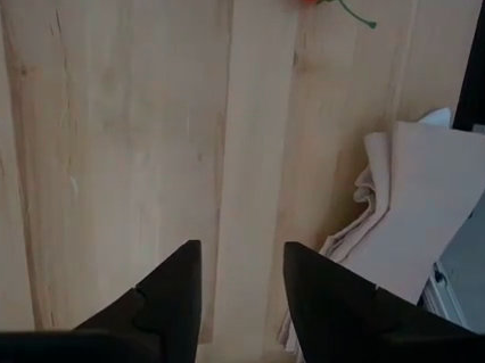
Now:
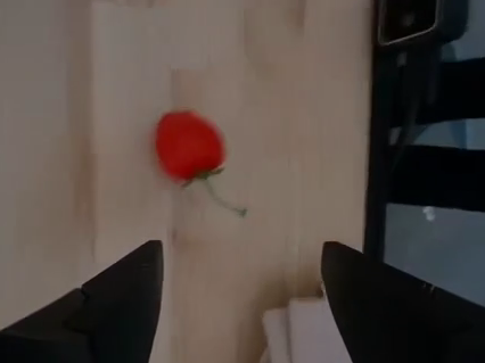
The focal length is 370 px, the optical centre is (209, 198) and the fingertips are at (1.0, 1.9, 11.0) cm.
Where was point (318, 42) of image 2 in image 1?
out of view
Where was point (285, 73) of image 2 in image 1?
out of view
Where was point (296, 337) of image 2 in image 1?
[398, 154]
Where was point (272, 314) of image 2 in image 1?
[375, 137]
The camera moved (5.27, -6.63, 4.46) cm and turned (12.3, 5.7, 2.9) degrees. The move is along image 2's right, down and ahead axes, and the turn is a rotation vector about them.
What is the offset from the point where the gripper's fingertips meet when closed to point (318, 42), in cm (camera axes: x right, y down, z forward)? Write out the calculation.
Same point in image 1: out of view, so can't triangulate
Depth by eye ≈ 25.8 cm
Right of the camera = (x - centre x) · depth / focal length = (318 - 209) · 25.8 / 370 = 7.6 cm
Down from the camera = (y - centre y) · depth / focal length = (42 - 198) · 25.8 / 370 = -10.9 cm
From the fingertips = (right, down, depth) - fingertips = (7.6, -10.9, 25.8) - (1.0, 1.9, 11.0) = (6.6, -12.8, 14.8) cm
Would closing now pinch that exact spot? no
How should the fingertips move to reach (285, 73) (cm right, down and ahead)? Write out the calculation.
Same point in image 1: out of view, so can't triangulate
Depth by eye ≈ 25.2 cm
Right of the camera = (x - centre x) · depth / focal length = (285 - 209) · 25.2 / 370 = 5.2 cm
Down from the camera = (y - centre y) · depth / focal length = (73 - 198) · 25.2 / 370 = -8.5 cm
From the fingertips = (right, down, depth) - fingertips = (5.2, -8.5, 25.2) - (1.0, 1.9, 11.0) = (4.2, -10.4, 14.2) cm
Would closing now pinch that exact spot? no
